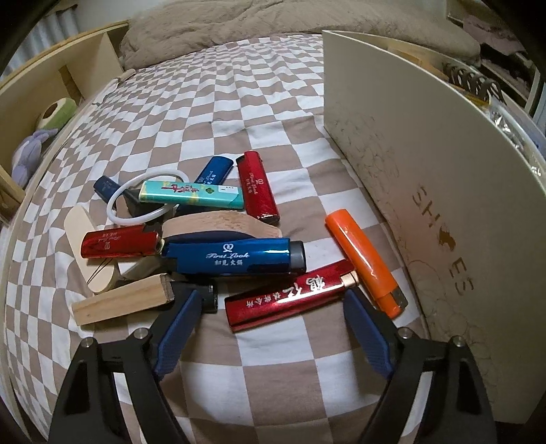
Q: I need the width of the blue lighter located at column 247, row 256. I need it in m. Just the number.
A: 0.020
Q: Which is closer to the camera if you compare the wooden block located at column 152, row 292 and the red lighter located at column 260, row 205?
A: wooden block
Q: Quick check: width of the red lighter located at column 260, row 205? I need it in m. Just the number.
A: 0.022
